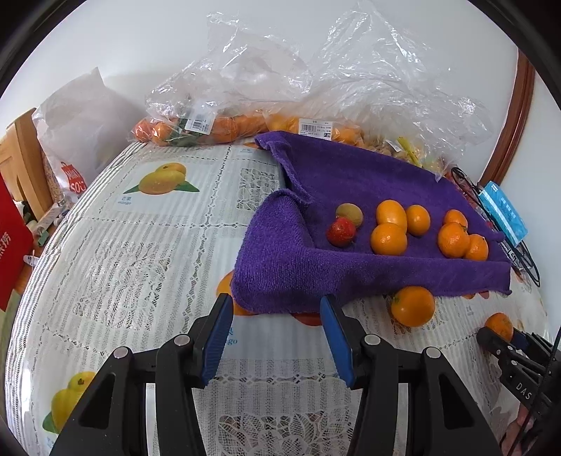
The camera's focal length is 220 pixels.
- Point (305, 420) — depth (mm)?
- around 90 mm
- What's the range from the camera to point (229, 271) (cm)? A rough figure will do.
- around 15 cm
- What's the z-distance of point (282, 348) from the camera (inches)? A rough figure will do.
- around 5 in
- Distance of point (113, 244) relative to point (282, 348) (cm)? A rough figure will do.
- around 16 cm
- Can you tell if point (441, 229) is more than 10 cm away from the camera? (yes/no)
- yes
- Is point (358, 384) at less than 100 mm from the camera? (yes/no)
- yes
